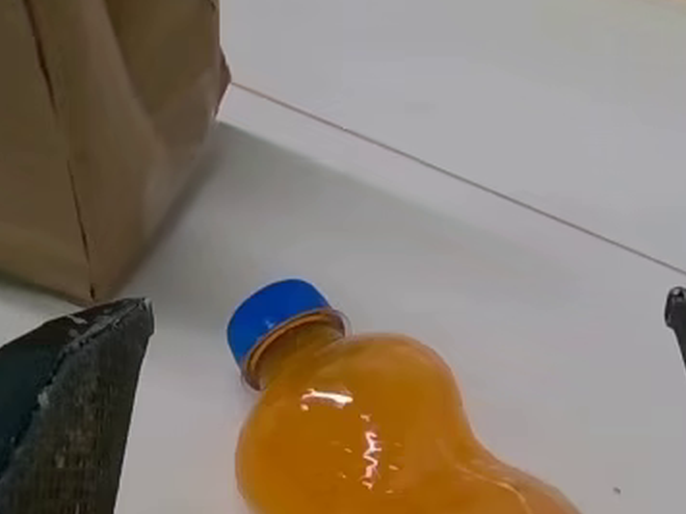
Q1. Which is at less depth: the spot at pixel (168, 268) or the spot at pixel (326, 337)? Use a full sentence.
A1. Of the spot at pixel (168, 268) and the spot at pixel (326, 337), the shallower in depth is the spot at pixel (326, 337).

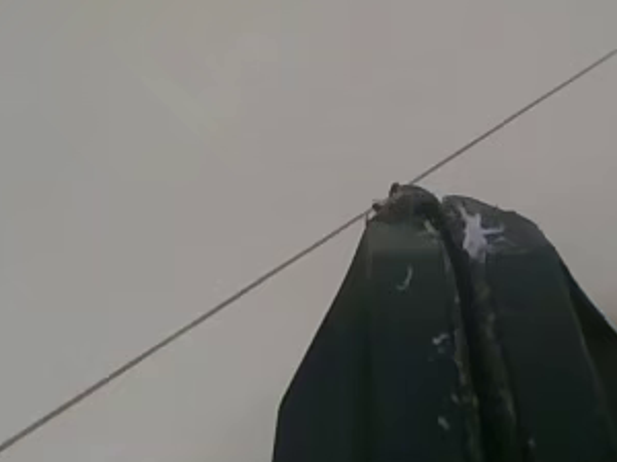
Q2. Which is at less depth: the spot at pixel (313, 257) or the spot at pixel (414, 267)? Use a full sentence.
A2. Of the spot at pixel (313, 257) and the spot at pixel (414, 267), the shallower in depth is the spot at pixel (414, 267).

